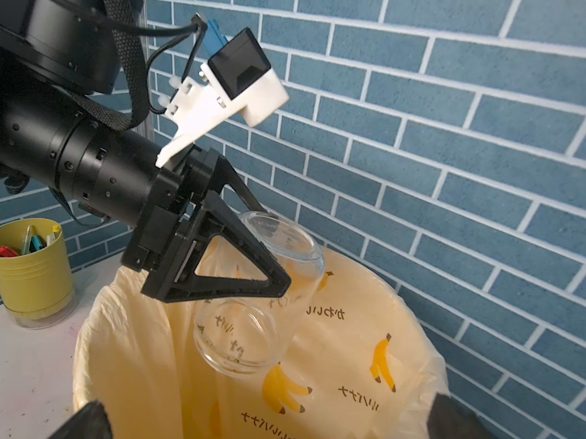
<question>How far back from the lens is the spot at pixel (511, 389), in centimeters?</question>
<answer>Approximately 46.3 centimeters.</answer>
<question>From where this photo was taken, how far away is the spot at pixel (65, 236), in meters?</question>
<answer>Approximately 0.659 meters.</answer>
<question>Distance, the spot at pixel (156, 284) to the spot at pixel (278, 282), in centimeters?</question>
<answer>Approximately 7.1 centimeters.</answer>
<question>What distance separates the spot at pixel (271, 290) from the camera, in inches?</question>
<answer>Approximately 7.8 inches.</answer>
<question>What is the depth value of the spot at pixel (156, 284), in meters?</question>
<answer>Approximately 0.174 meters.</answer>
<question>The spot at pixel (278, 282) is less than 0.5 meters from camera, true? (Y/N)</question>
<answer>Y.</answer>
